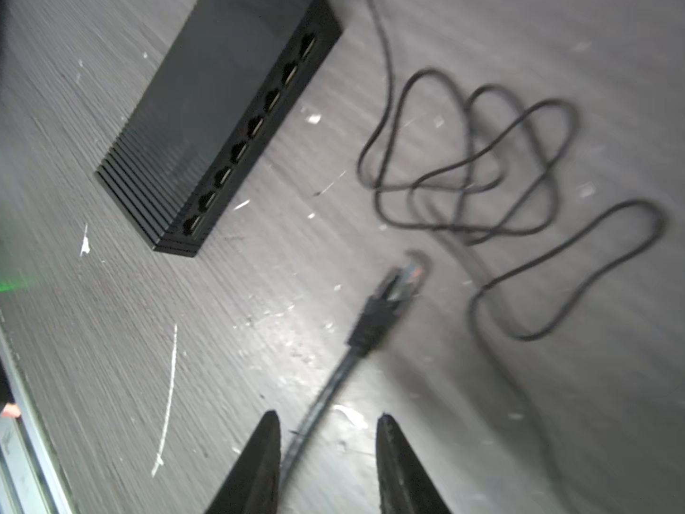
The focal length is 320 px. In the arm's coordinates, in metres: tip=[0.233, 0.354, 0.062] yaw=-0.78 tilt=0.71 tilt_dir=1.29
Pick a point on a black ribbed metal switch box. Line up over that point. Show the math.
Black ribbed metal switch box: pixel (259, 33)
Going straight down, the gripper lands at: (370, 386)
Offset right in the picture ≈ -0.041 m
Offset up in the picture ≈ 0.151 m
Picture right, in the arm's axes = (cos(yaw), sin(yaw)) = (cos(-0.78), sin(-0.78)) = (0.711, -0.703)
Picture up, in the arm's axes = (-sin(yaw), cos(yaw)) = (0.703, 0.711)
Move = offset right × picture right + offset up × picture up = -0.041 × (0.711, -0.703) + 0.151 × (0.703, 0.711) = (0.077, 0.136) m
New position = tip + move = (0.233, 0.354) + (0.077, 0.136) = (0.310, 0.490) m
Length of the move = √(0.077² + 0.136²) = 0.156 m
Lined up before the move (within 0.02 m)? 0.156 ≥ 0.02, so no
